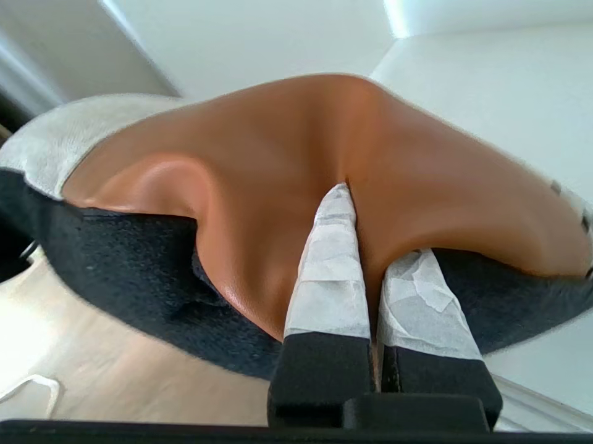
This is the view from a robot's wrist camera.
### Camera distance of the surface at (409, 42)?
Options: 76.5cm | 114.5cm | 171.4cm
76.5cm

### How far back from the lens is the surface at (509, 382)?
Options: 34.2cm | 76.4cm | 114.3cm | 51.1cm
76.4cm

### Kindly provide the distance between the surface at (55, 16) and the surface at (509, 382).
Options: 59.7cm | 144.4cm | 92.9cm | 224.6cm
92.9cm

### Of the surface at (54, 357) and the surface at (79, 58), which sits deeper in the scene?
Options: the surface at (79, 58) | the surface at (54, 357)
the surface at (54, 357)

